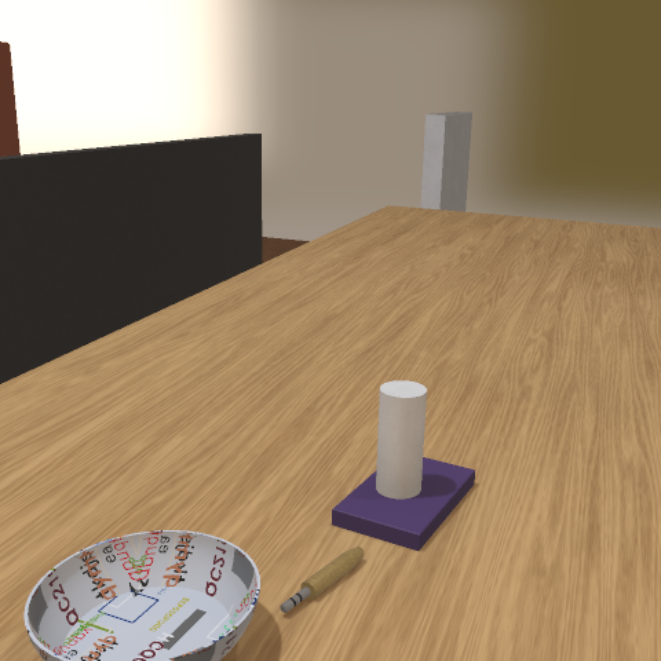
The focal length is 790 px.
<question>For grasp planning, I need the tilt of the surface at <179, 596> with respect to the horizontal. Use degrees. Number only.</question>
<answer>0</answer>
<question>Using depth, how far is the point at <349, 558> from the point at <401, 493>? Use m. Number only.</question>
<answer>0.051</answer>
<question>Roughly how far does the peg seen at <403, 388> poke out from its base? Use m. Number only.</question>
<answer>0.050</answer>
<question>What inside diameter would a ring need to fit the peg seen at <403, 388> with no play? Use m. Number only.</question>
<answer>0.021</answer>
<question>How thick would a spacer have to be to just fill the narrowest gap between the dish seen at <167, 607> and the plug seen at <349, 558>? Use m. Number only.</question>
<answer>0.015</answer>
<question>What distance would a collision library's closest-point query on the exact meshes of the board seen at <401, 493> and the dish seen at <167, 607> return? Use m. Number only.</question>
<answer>0.065</answer>
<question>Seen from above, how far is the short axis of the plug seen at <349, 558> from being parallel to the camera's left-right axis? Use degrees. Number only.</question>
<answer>38</answer>
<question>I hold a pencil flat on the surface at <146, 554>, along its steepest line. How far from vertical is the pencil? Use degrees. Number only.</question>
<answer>24</answer>
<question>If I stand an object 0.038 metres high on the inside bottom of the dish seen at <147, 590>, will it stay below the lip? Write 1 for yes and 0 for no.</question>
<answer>0</answer>
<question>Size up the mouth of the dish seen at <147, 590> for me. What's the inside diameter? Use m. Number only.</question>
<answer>0.072</answer>
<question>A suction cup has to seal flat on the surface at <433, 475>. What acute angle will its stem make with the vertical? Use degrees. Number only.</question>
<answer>0</answer>
